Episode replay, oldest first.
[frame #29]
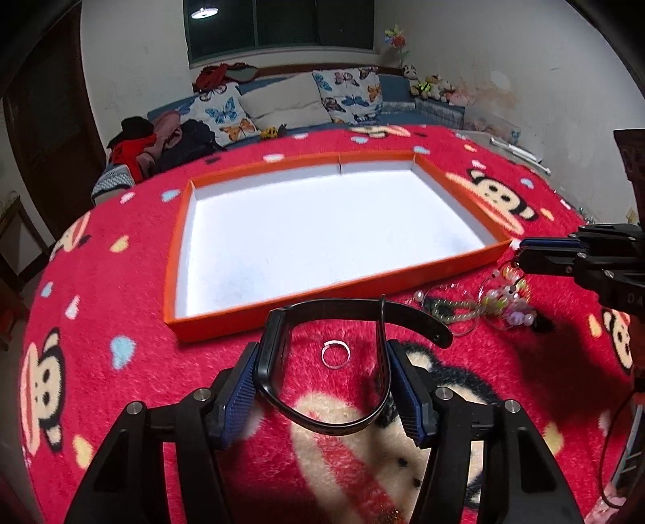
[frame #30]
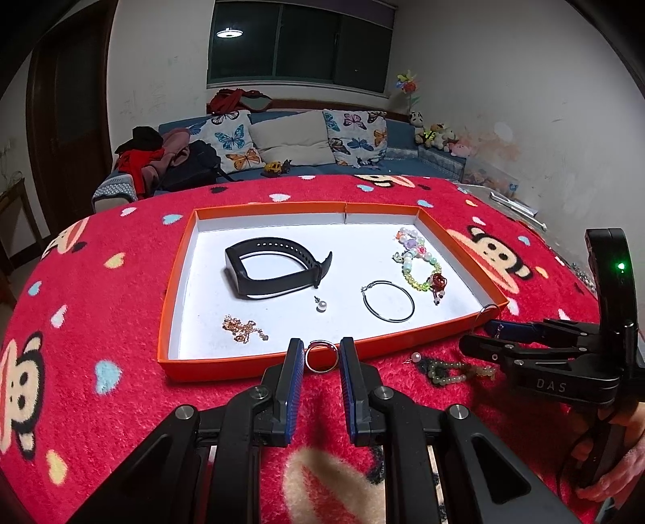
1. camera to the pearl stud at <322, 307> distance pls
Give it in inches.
The camera depth at the pearl stud at <322, 307> is 8 in.
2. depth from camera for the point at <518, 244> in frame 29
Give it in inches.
The point at <518, 244> in frame 29 appears at a camera distance of 9 in.
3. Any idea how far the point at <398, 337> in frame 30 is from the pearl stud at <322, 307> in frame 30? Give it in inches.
In the real scene, the point at <398, 337> in frame 30 and the pearl stud at <322, 307> in frame 30 are separated by 3 in, point to point.
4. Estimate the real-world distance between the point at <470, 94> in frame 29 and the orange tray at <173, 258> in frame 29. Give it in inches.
The actual distance between the point at <470, 94> in frame 29 and the orange tray at <173, 258> in frame 29 is close to 95 in.
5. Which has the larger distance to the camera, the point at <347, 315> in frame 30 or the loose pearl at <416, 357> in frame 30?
Between the point at <347, 315> in frame 30 and the loose pearl at <416, 357> in frame 30, the object deeper in the scene is the point at <347, 315> in frame 30.
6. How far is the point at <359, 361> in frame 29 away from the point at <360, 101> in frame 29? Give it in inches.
The distance separating the point at <359, 361> in frame 29 and the point at <360, 101> in frame 29 is roughly 79 in.
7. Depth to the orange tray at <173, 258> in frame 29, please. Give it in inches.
The orange tray at <173, 258> in frame 29 appears at a camera distance of 7 in.
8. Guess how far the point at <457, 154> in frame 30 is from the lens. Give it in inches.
As far as I can tell, the point at <457, 154> in frame 30 is 69 in from the camera.
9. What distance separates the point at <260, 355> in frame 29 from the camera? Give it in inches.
From the lens, the point at <260, 355> in frame 29 is about 4 in away.
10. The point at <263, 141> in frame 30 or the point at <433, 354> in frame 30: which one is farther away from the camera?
When the point at <263, 141> in frame 30 and the point at <433, 354> in frame 30 are compared by camera distance, the farther is the point at <263, 141> in frame 30.
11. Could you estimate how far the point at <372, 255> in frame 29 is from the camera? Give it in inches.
From the lens, the point at <372, 255> in frame 29 is about 8 in away.
